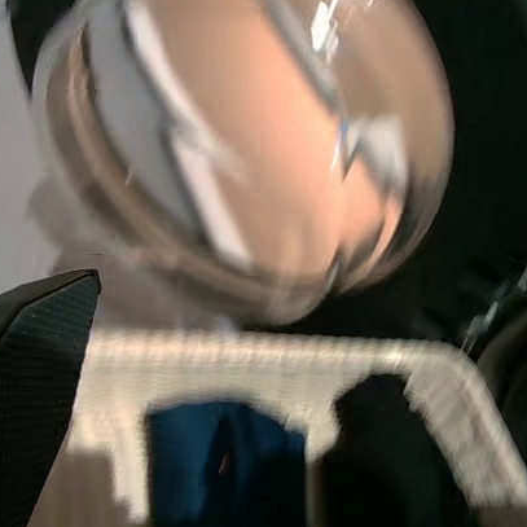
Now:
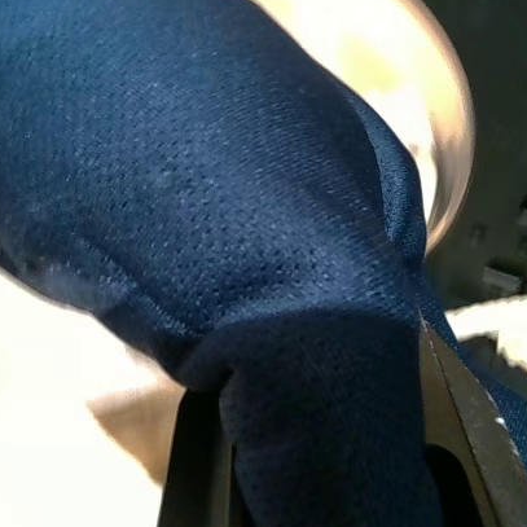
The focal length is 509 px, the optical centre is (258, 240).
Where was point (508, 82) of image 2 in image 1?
[494, 152]
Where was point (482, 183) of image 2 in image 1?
[440, 236]
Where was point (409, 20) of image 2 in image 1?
[424, 64]
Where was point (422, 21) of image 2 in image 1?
[435, 70]
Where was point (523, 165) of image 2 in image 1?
[483, 231]
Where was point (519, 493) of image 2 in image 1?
on the gripper
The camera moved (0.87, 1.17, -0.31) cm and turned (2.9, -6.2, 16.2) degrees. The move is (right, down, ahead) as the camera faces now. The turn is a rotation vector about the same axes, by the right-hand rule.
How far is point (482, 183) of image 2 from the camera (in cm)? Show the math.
Match in image 1: (440, 236)
Lens distortion: small
With the camera's turn undone = (440, 236) rotated by (-2.9, 6.2, -16.2) degrees = (499, 201)
Shift in y = 201 - 183 = 18 px
Pixels from centre = 201 - 240 = -39 px
Depth = (focal length · move down - pixels from centre · move ahead) / shift = (509 · 1.17 - (-39) · (-0.31)) / 18 = (595.53 - 12.09) / 18 = 583.44 / 18 = 32.4 cm
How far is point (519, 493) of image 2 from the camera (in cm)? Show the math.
Match in image 1: it moves with the camera, so can't triangulate
Depth ≈ 6.4 cm
